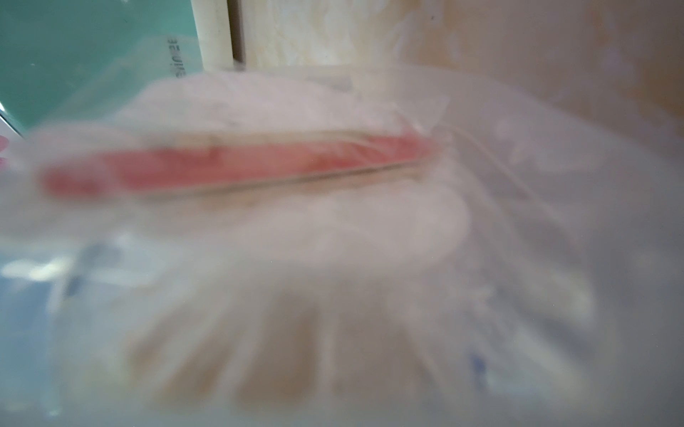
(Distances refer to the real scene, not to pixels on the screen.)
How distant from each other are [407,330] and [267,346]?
4.7cm

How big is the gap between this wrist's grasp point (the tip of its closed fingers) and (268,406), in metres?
0.03

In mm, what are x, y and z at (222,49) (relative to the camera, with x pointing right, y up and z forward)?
(-100, 131, 216)

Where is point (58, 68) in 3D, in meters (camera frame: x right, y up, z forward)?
(-0.205, 0.095, 0.178)

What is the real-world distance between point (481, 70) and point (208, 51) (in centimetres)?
22.7

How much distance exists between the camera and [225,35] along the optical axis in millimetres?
209

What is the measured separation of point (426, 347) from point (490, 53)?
0.272 feet

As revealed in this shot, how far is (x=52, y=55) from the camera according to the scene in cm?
17.2

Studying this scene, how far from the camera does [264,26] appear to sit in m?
0.17

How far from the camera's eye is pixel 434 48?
0.08 metres

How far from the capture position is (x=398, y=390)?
69 mm

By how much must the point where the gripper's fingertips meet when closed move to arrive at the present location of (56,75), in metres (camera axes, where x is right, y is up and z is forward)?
(-0.209, 0.142, 0.085)

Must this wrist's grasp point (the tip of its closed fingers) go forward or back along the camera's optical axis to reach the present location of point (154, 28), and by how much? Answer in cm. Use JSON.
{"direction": "forward", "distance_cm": 9.3}

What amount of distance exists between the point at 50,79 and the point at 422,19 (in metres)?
0.27

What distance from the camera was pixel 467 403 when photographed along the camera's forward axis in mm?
63

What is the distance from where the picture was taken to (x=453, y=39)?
0.08 meters

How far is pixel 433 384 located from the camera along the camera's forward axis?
69 mm

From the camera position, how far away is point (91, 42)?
0.579ft

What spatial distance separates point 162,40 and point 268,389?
24.6 cm

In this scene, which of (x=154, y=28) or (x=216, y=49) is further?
(x=216, y=49)

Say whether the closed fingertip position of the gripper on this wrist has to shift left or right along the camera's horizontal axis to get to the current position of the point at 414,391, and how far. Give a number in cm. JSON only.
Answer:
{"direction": "right", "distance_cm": 2.3}

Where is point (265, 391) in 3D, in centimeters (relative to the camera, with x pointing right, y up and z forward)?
(-2.1, -5.3, 7.3)

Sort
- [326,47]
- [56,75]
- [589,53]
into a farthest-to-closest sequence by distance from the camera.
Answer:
[56,75] > [326,47] > [589,53]

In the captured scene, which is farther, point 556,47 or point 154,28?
point 154,28

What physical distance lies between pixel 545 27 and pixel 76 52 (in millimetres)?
277

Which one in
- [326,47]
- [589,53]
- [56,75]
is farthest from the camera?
[56,75]
